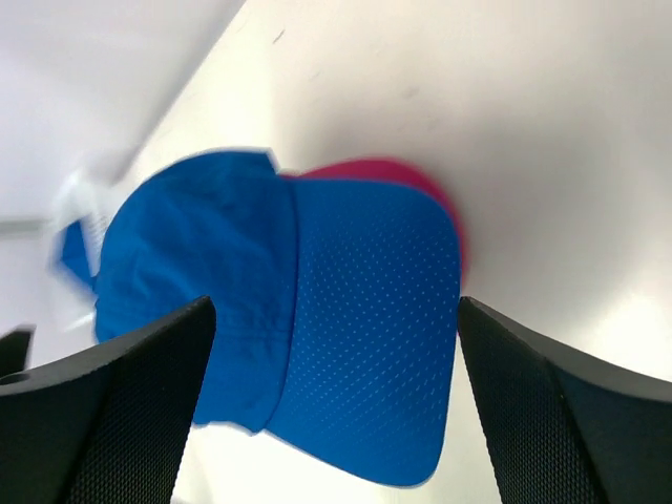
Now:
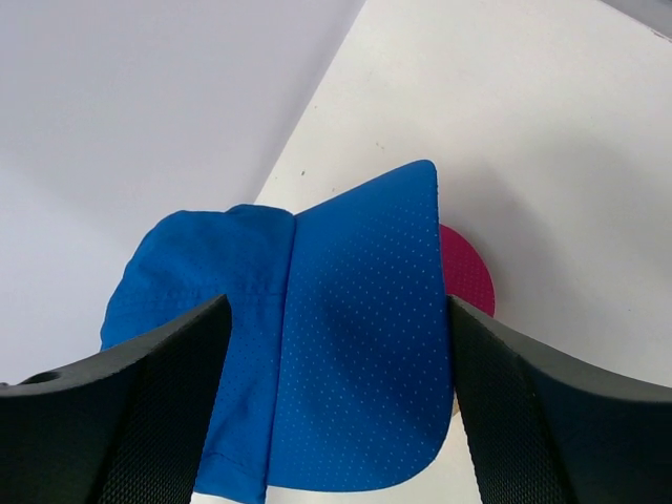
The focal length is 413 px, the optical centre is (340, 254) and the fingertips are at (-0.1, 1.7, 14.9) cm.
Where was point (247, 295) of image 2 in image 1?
[255, 330]
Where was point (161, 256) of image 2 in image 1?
[157, 265]
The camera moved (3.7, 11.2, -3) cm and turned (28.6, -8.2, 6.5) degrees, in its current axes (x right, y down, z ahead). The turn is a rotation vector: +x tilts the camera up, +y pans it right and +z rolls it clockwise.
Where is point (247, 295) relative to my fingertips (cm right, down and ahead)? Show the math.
Same point in image 1: (255, 330)
Lens distortion: small
Without the rotation = (255, 330) rotated by (-28.6, 8.2, -6.5) degrees = (327, 593)
Shift in y = 593 - 295 = 298 px
Pixels from centre = 593 - 254 = 339 px
Depth = (focal length × move down - pixels from centre × move ahead) / shift = (413 × 11.2 - 339 × (-3)) / 298 = (4625.6 - (-1017)) / 298 = 5642.6 / 298 = 18.9 cm
Right of the camera = (x - centre x) × depth / focal length = (247 - 340) × 18.9 / 413 = -4.3 cm
Down from the camera = (y - centre y) × depth / focal length = (295 - 254) × 18.9 / 413 = 1.9 cm
Offset = (right, down, depth) - fingertips = (-4.3, 1.9, 18.9) - (-0.1, 1.7, 14.9) = (-4.2, 0.2, 4.0) cm
Would closing now pinch that exact spot? no
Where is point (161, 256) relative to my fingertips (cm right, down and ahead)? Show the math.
Same point in image 1: (157, 265)
Lens distortion: small
Without the rotation = (157, 265) rotated by (-28.6, 8.2, -6.5) degrees = (217, 508)
Shift in y = 508 - 256 = 252 px
Pixels from centre = 508 - 254 = 254 px
Depth = (focal length × move down - pixels from centre × move ahead) / shift = (413 × 11.2 - 254 × (-3)) / 252 = (4625.6 - (-762)) / 252 = 5387.6 / 252 = 21.4 cm
Right of the camera = (x - centre x) × depth / focal length = (161 - 340) × 21.4 / 413 = -9.3 cm
Down from the camera = (y - centre y) × depth / focal length = (256 - 254) × 21.4 / 413 = 0.1 cm
Offset = (right, down, depth) - fingertips = (-9.3, 0.1, 21.4) - (-0.1, 1.7, 14.9) = (-9.2, -1.6, 6.5) cm
Would closing now pinch that exact spot? no
